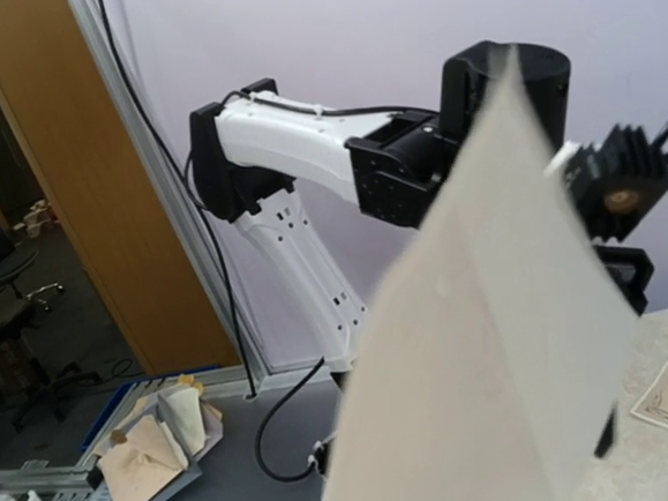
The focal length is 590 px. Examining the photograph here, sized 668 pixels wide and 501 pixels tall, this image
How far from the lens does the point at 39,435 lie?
107.76 inches

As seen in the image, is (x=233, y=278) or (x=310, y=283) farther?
(x=233, y=278)

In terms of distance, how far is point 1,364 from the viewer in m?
3.210

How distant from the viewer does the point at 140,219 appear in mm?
1584

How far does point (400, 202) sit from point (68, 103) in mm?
1346

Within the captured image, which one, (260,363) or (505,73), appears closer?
(505,73)

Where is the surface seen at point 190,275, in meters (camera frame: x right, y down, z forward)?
(-0.408, 0.070, 1.651)

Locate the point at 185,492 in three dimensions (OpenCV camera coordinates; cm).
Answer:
(-19.8, 32.2, 73.6)

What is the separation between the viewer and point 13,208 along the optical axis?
5.758 meters

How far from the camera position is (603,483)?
20.68 inches

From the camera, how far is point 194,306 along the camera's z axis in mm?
1696

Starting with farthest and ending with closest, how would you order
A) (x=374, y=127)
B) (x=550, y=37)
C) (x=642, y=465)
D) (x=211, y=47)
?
(x=211, y=47) → (x=550, y=37) → (x=642, y=465) → (x=374, y=127)

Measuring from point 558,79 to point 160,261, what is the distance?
1.479 m

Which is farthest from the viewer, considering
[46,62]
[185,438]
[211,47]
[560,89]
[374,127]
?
[46,62]

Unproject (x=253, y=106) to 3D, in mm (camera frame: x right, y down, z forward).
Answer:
(-72, -129, 517)

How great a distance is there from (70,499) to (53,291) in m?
4.443

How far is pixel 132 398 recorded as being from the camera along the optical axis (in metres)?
1.008

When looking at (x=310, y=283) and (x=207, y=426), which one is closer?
(x=310, y=283)

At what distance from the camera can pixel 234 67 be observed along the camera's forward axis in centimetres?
74.0

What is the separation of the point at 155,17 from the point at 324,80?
242 mm

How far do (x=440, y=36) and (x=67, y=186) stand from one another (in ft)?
4.032

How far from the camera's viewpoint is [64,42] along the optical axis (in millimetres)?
1384

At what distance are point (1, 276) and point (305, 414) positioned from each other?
14.738ft
